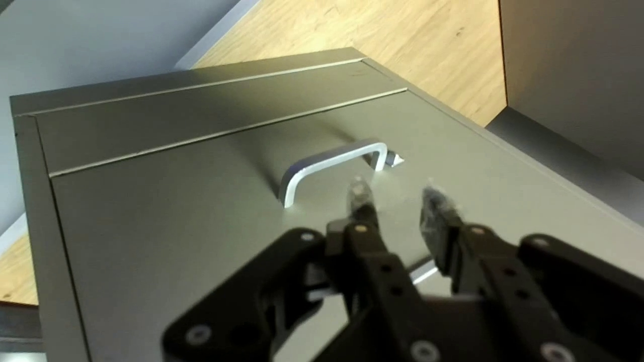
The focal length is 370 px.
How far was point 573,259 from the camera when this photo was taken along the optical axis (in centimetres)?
11.0

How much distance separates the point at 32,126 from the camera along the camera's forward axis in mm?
282

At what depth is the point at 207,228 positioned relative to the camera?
0.760 feet

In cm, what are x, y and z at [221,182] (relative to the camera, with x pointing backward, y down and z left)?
(-26.5, 0.1, 7.4)

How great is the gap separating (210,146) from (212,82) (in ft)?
0.365

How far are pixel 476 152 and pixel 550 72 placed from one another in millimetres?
516

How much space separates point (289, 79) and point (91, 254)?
0.267m

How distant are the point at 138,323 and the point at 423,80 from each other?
1.884 feet

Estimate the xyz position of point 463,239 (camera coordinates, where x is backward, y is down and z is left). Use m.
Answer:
(-0.125, 0.020, -0.047)

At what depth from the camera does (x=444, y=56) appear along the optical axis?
629 millimetres

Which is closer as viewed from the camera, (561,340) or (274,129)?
(561,340)

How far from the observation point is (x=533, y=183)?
322mm

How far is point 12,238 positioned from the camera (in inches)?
15.10

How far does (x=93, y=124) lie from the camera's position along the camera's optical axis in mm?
295

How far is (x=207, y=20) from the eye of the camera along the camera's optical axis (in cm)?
43.7

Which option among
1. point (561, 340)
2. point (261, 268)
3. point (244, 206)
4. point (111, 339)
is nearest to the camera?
point (561, 340)

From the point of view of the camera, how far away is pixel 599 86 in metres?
0.676

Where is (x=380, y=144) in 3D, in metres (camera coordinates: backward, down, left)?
(-0.281, -0.028, -0.043)

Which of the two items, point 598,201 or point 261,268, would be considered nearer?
point 261,268

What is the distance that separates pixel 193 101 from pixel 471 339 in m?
0.322

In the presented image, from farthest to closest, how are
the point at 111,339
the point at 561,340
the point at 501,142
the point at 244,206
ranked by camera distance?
the point at 501,142 > the point at 244,206 > the point at 111,339 > the point at 561,340

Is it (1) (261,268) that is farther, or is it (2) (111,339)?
(2) (111,339)

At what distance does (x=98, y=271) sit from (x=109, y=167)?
0.295 feet
